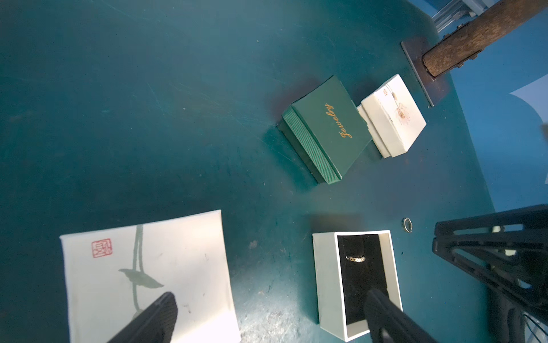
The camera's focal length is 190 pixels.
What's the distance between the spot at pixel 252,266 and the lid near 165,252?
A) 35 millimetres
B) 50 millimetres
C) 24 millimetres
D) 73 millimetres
D) 73 millimetres
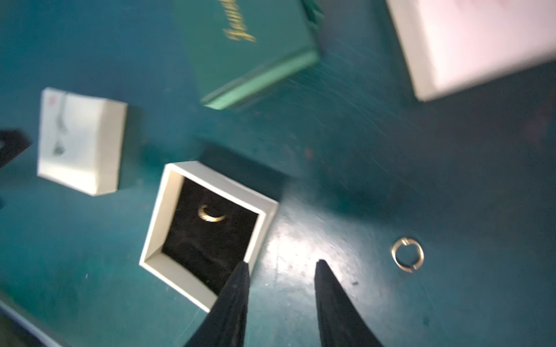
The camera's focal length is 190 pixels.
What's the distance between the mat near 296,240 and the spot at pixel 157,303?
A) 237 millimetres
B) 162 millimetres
B) 162 millimetres
